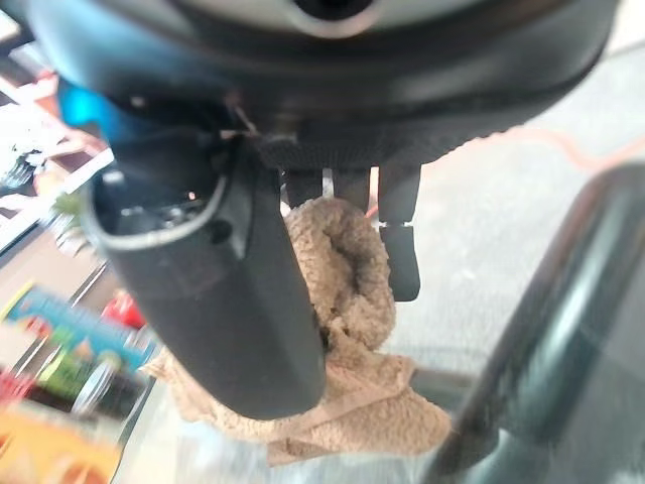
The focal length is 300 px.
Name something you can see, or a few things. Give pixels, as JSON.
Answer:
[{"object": "fat wad", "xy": [338, 272]}]

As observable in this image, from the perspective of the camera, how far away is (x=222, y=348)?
0.06 m

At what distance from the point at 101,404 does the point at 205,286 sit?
54.3 cm

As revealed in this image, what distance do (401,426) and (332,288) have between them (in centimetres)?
5.1

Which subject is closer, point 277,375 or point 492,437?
point 277,375

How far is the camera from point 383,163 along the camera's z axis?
0.07 metres

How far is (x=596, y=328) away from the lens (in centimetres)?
11.4

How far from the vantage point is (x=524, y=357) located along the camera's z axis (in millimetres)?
123

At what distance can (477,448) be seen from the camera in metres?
0.12

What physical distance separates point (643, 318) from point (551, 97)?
0.11m

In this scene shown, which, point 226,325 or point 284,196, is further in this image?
point 284,196

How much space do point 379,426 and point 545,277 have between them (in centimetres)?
10.4

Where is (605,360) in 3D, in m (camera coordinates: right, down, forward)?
(0.101, 0.039, 0.108)

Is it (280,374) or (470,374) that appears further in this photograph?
(470,374)

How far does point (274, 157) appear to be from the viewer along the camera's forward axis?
61 mm

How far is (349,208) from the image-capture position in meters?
0.09

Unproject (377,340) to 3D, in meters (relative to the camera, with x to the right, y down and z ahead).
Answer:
(0.016, 0.027, 0.090)

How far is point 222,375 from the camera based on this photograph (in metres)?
0.07
